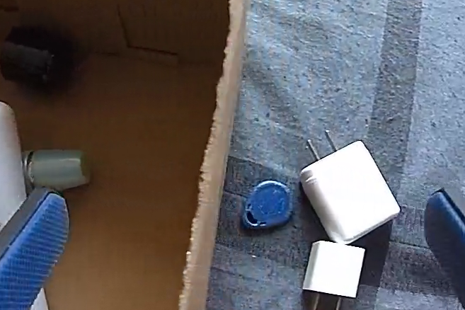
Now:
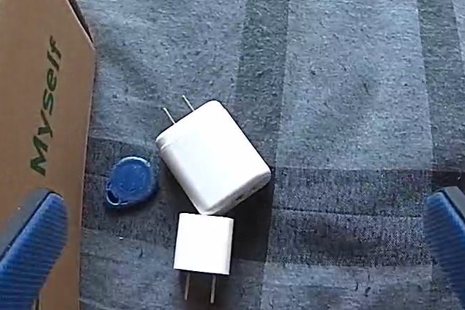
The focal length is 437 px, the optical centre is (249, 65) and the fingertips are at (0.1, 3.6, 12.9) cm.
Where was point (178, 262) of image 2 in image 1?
[312, 284]
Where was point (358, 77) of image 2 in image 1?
out of view
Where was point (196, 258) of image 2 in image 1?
[330, 282]
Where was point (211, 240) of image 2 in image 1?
[346, 267]
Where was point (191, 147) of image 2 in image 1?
[335, 182]
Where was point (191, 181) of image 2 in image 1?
[333, 213]
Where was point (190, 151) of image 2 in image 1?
[334, 186]
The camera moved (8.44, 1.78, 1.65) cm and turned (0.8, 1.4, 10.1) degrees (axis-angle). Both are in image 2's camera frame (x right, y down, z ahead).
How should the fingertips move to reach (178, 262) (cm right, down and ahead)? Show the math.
In image 1: (312, 284)
Lens distortion: too large to triangulate
Estimated depth ~ 19.1 cm
Right of the camera ~ -3.4 cm
Down from the camera ~ 9.4 cm
Offset = (right, down, depth) - fingertips = (-3.4, 9.4, 19.1) - (0.1, 3.6, 12.9) = (-3.5, 5.8, 6.2) cm
If I closed now, would that point be between the fingertips? no
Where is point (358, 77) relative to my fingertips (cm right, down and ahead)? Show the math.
In image 1: out of view, so can't triangulate
Estimated depth ~ 25.4 cm
Right of the camera ~ 6.5 cm
Down from the camera ~ 0.7 cm
Offset = (right, down, depth) - fingertips = (6.5, 0.7, 25.4) - (0.1, 3.6, 12.9) = (6.4, -2.9, 12.5) cm
If I closed now, would that point be between the fingertips? no
